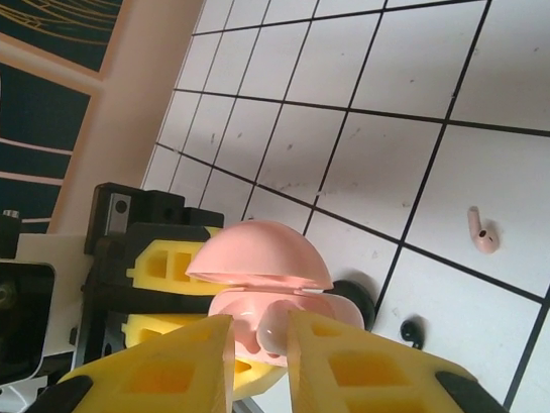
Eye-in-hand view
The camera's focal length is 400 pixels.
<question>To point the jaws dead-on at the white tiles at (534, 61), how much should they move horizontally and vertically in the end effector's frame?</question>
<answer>18.9 cm right, 2.9 cm up.</answer>
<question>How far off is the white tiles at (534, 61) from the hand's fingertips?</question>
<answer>About 28.4 cm.</answer>
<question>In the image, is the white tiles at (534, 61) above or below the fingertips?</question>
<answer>Above.</answer>
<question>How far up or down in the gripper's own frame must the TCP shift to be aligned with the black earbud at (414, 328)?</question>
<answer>14.7 cm down.</answer>
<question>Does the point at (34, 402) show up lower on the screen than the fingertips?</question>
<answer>Yes.</answer>
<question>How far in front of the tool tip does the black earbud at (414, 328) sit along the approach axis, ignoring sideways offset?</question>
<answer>About 14.2 cm.</answer>
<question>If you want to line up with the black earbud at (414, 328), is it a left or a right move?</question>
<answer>Right.</answer>
